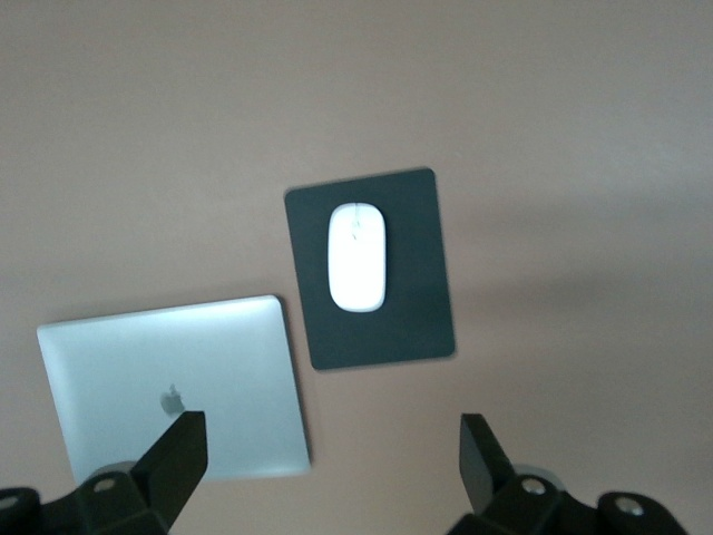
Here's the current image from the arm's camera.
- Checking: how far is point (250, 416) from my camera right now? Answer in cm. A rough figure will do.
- 50 cm.
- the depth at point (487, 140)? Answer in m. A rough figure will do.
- Depth: 0.44 m.
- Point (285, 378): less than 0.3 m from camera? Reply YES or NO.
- NO
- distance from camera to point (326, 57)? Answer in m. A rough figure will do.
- It's roughly 0.45 m from the lens.
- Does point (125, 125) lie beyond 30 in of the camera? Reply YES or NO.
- NO
